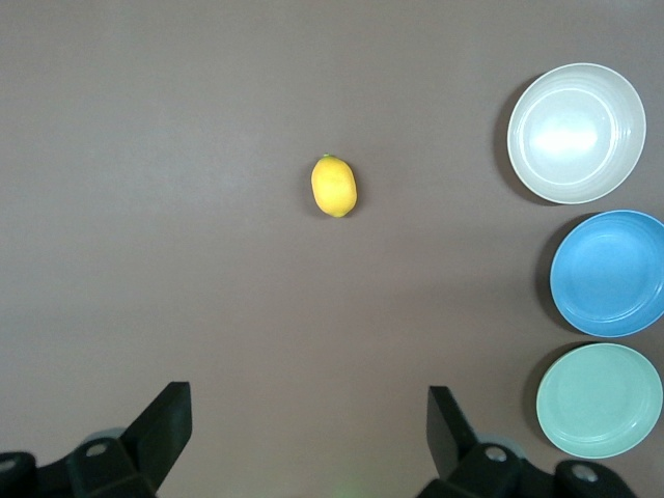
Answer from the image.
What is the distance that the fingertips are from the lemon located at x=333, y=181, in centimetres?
42.5
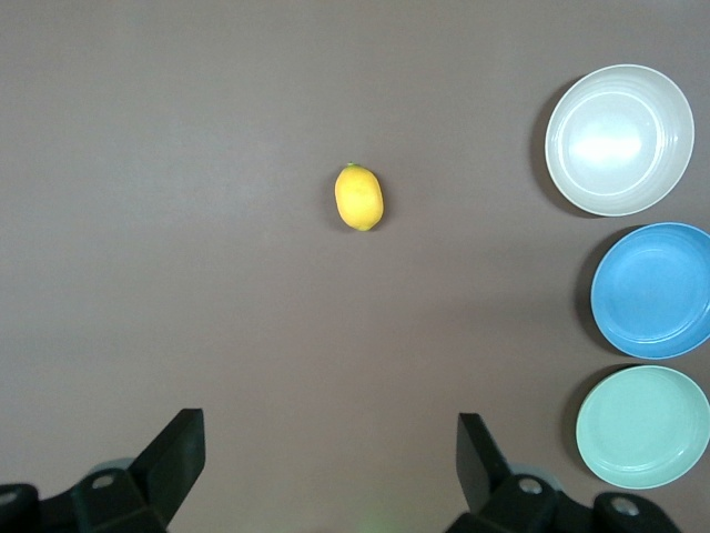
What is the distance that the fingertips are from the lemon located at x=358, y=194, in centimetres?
42.3
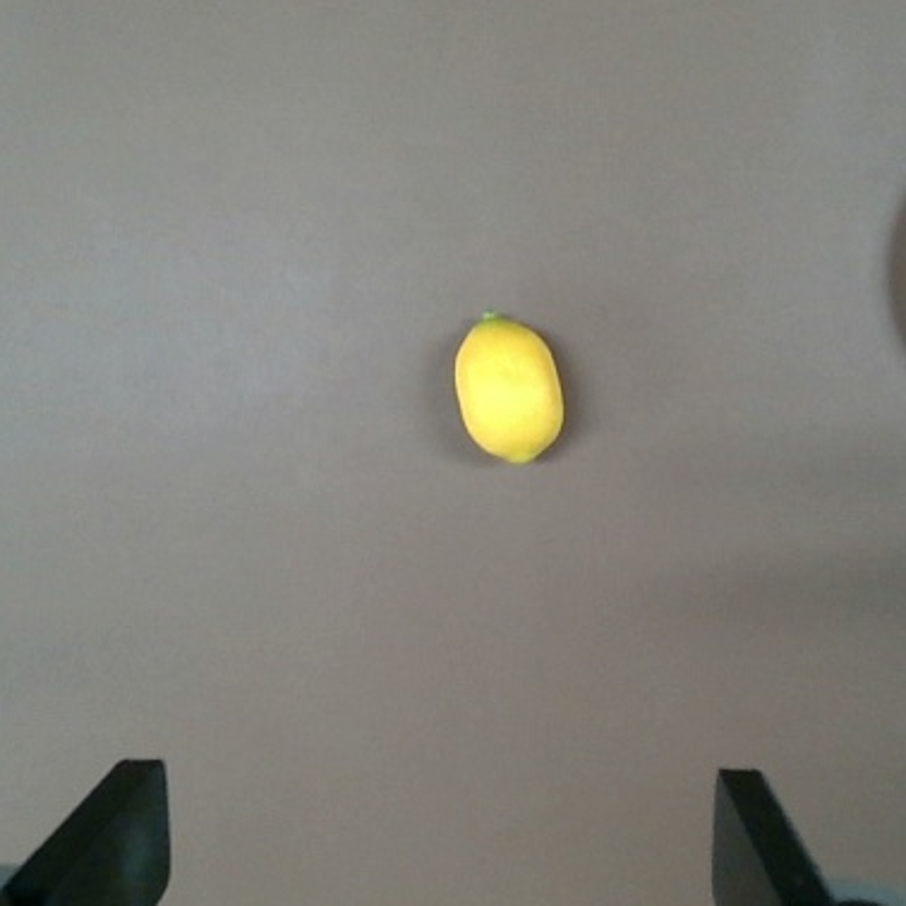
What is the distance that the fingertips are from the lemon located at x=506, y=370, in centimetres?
39.1
